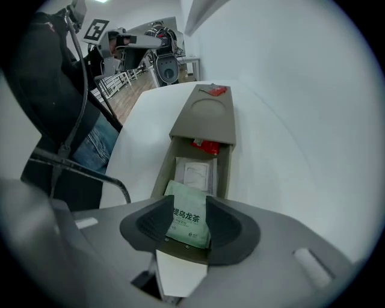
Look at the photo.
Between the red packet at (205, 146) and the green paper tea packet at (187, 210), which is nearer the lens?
The green paper tea packet.
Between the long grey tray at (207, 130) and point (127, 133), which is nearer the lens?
The long grey tray at (207, 130).
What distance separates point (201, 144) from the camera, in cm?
Approximately 21.0 cm.
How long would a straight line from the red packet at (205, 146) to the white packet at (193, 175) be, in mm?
Approximately 71 mm.
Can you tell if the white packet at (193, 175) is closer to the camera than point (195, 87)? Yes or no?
Yes.
